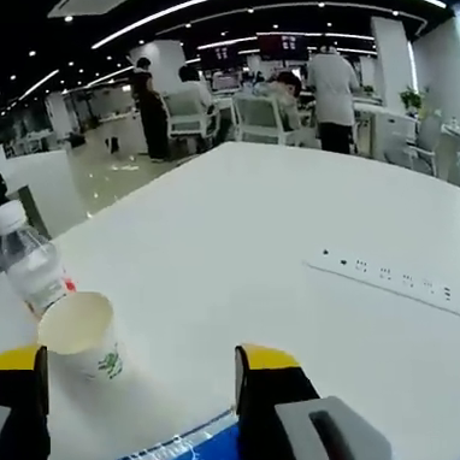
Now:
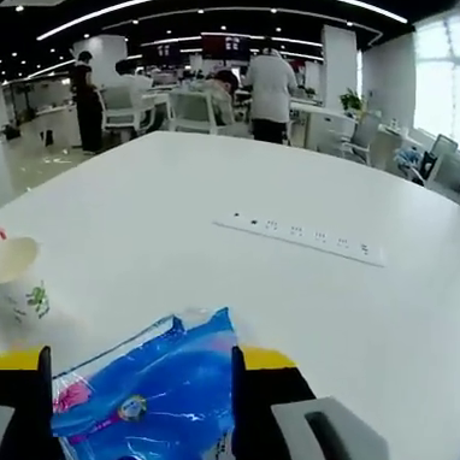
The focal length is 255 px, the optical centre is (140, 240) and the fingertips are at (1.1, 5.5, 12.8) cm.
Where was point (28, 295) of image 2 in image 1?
[100, 362]
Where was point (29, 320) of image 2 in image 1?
[99, 381]
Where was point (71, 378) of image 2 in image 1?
out of view
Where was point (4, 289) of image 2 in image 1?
[71, 357]
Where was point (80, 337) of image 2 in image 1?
[155, 399]
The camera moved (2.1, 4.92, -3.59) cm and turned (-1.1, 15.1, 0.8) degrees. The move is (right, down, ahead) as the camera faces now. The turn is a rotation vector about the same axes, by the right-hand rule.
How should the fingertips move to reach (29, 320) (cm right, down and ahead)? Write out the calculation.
Match in image 1: (99, 381)
Lens distortion: too large to triangulate
Estimated depth ≈ 24.0 cm
Right of the camera ≈ -11.6 cm
Down from the camera ≈ 8.5 cm
Offset = (right, down, depth) − fingertips = (-11.6, 8.5, 24.0) − (1.1, 5.5, 12.8) = (-12.7, 3.0, 11.2) cm
Would closing now pinch that exact spot? no
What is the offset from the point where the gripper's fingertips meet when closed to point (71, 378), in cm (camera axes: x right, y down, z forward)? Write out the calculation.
Match in image 1: out of view, so can't triangulate
Estimated depth ≈ 15.1 cm
Right of the camera ≈ -4.7 cm
Down from the camera ≈ 9.4 cm
Offset = (right, down, depth) − fingertips = (-4.7, 9.4, 15.1) − (1.1, 5.5, 12.8) = (-5.8, 3.9, 2.3) cm
Would closing now pinch that exact spot? no
